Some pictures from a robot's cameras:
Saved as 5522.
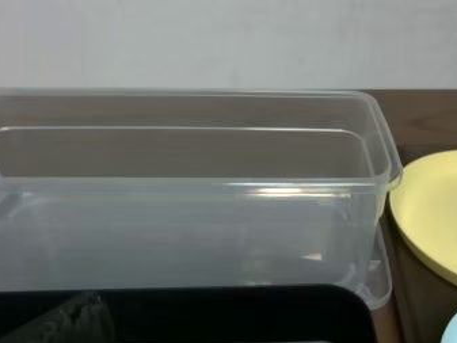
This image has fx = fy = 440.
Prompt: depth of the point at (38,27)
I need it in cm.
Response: 59.5 cm

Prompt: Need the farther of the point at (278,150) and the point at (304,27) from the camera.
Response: The point at (304,27)

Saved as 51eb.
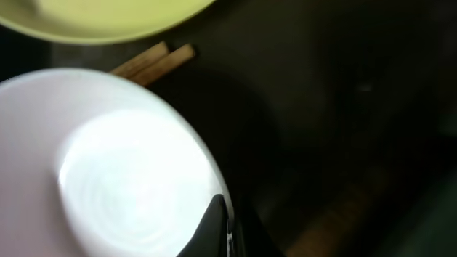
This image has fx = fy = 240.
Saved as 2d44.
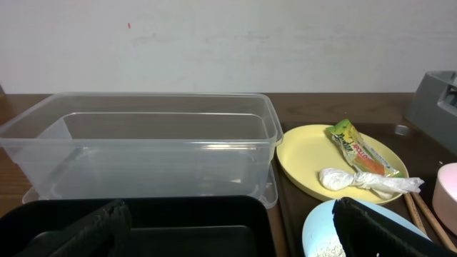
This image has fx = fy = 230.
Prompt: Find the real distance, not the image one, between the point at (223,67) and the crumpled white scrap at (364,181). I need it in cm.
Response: 39.8 cm

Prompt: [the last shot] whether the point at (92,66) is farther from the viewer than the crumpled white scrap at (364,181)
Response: Yes

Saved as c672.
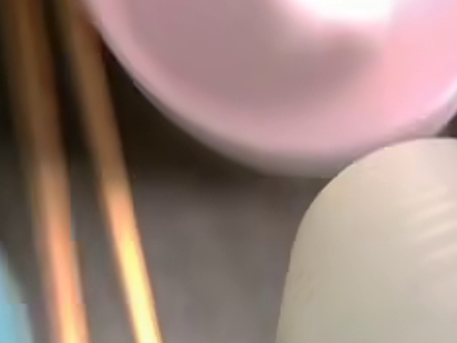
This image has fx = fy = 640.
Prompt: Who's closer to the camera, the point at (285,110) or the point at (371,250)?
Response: The point at (371,250)

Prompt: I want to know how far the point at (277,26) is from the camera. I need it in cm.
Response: 20.9 cm

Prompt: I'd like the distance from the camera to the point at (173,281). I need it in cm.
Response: 19.9 cm

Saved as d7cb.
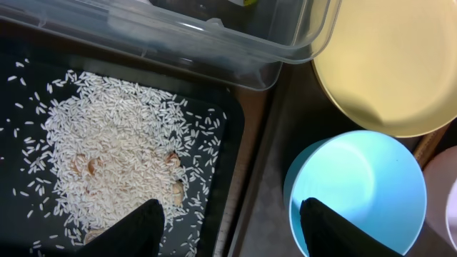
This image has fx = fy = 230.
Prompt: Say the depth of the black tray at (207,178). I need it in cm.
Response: 21.4 cm

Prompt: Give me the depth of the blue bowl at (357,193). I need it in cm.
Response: 23.0 cm

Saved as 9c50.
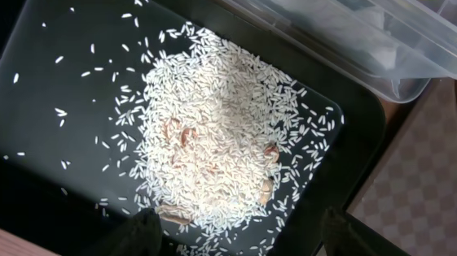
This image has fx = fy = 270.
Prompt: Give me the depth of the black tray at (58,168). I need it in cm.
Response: 20.6 cm

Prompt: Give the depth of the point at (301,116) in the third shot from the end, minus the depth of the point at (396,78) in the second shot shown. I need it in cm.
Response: 7.0 cm

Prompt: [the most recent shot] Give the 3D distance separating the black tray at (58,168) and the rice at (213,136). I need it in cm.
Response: 12.2 cm

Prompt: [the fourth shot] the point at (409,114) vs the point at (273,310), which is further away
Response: The point at (273,310)

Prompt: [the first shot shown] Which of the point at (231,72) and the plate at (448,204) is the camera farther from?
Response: The point at (231,72)

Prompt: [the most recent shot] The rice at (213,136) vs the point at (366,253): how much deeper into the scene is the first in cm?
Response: 13.7 cm

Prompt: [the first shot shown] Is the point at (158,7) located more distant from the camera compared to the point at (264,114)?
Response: Yes

